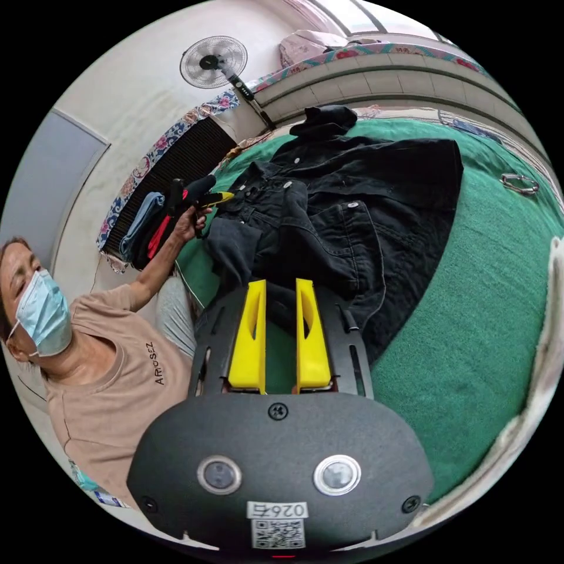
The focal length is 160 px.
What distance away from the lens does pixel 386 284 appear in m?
0.16

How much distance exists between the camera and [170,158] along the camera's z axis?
760 mm

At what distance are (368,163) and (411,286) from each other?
0.728 ft

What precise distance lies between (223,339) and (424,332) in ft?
0.63

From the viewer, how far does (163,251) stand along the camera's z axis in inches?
16.41

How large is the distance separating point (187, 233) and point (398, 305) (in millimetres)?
497

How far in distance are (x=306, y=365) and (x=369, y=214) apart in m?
0.22

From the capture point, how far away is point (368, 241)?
0.19 metres

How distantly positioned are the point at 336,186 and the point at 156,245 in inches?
28.19

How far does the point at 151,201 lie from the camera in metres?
0.48

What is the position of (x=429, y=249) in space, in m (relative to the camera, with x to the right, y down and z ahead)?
(0.175, -0.042, 0.149)

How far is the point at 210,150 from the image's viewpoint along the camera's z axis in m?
0.91

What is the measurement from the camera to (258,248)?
0.30m

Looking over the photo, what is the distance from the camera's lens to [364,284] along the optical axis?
0.18 m

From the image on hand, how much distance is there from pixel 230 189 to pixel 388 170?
1.598ft

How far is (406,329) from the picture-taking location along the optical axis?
0.480 ft

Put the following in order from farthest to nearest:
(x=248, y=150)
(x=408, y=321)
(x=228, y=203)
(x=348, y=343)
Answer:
(x=248, y=150), (x=228, y=203), (x=408, y=321), (x=348, y=343)

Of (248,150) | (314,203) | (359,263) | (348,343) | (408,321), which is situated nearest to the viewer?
(348,343)

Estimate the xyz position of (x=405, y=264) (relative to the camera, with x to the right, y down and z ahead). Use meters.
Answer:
(0.143, -0.025, 0.160)

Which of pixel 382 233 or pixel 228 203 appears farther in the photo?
pixel 228 203

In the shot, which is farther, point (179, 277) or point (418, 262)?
point (179, 277)

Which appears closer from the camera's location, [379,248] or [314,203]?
[379,248]

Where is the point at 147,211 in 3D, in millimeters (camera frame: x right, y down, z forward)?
(-546, -294, 489)
